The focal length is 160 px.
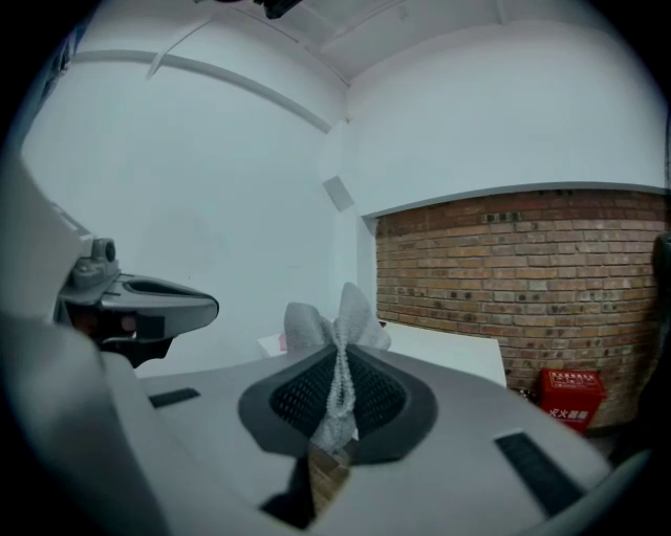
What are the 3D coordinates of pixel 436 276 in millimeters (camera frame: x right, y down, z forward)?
(563, 65, 845)

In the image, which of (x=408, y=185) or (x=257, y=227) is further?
(x=408, y=185)

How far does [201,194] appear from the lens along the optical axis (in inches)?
20.30

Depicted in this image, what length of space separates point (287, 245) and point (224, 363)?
0.66 meters

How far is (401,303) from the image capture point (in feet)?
3.25

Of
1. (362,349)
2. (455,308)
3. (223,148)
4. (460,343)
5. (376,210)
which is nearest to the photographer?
(362,349)

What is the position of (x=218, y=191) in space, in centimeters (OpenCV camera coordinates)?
(-55.2, -33.9, 56.8)

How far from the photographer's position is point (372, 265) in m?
1.13

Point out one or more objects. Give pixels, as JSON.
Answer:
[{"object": "crumpled grey cloth", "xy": [336, 325]}]

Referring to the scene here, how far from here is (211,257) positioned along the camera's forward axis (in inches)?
21.89

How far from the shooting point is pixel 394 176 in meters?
0.87

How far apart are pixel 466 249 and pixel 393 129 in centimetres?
92.1

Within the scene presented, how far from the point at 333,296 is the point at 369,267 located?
1.059 feet

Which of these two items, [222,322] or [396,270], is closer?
[222,322]

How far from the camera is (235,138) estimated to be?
1.947 feet

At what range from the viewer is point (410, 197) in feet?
2.67

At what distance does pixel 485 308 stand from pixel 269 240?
3.883 ft

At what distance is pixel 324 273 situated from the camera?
100.1 centimetres
